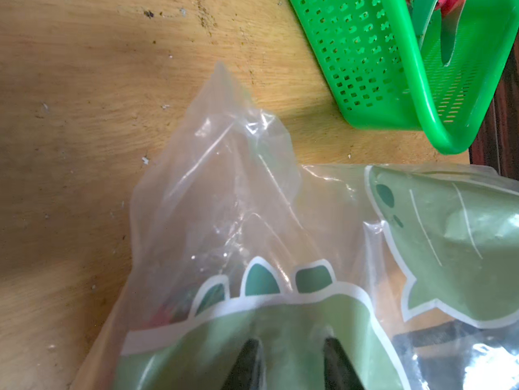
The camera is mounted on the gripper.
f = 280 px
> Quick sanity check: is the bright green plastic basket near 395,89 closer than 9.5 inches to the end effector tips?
Yep.
